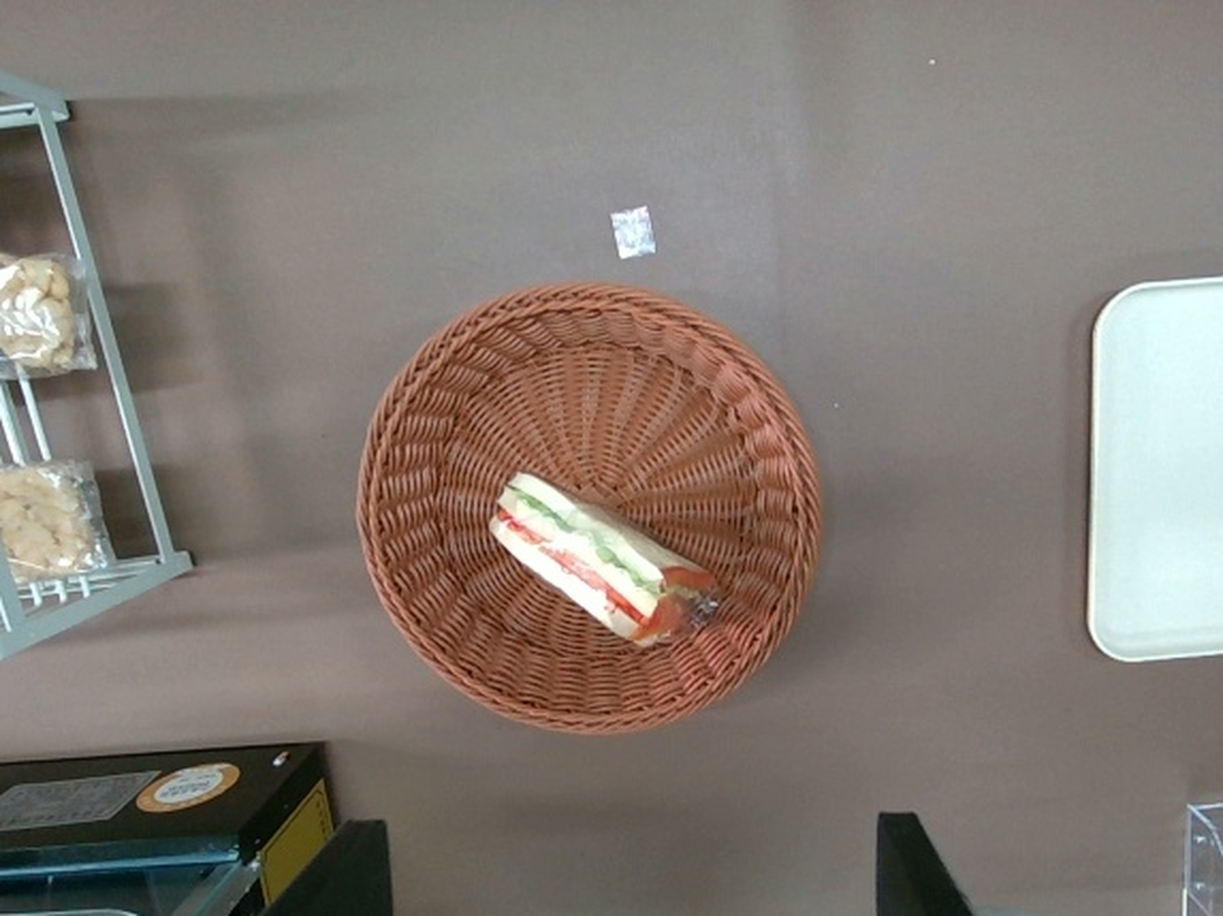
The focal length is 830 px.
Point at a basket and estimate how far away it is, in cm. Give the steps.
Location: (605, 389)
Opposite edges: (359, 509), (820, 509)
Span in the image = 820 - 359 = 461 px
Physical span: about 29.3 cm
Depth = focal length * physical span / span in the image = 830 * 29.3 / 461 = 52.8 cm
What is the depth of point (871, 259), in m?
0.546
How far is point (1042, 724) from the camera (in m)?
0.615
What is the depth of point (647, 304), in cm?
49.9
